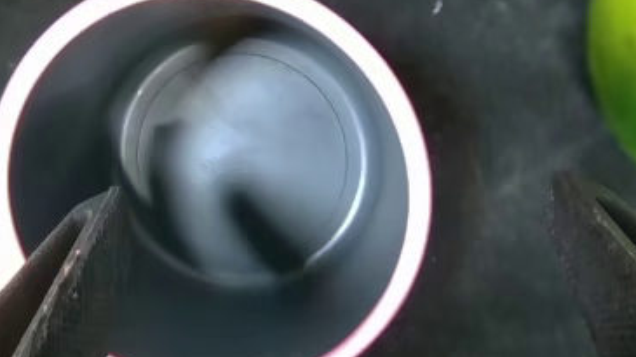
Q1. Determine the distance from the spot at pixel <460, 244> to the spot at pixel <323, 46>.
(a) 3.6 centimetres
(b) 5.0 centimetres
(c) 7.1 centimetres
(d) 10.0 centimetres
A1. c

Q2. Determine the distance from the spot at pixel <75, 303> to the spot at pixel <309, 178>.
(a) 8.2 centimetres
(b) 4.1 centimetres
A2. a

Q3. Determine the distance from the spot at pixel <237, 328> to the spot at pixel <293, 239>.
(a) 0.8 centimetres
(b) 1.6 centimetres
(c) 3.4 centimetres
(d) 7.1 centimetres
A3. c

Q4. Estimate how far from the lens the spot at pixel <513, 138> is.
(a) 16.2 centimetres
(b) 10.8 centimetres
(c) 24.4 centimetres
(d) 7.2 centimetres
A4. a

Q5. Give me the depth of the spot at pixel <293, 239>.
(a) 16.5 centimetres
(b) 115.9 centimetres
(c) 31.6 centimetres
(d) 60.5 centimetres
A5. a

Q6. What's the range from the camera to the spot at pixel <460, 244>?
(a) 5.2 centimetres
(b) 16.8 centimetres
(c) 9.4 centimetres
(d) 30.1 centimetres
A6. b

